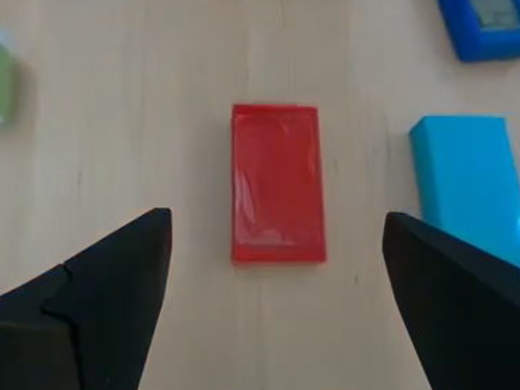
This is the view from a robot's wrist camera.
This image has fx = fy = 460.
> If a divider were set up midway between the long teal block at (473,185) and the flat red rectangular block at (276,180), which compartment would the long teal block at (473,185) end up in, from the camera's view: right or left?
right
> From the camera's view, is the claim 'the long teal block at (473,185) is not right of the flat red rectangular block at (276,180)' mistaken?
yes
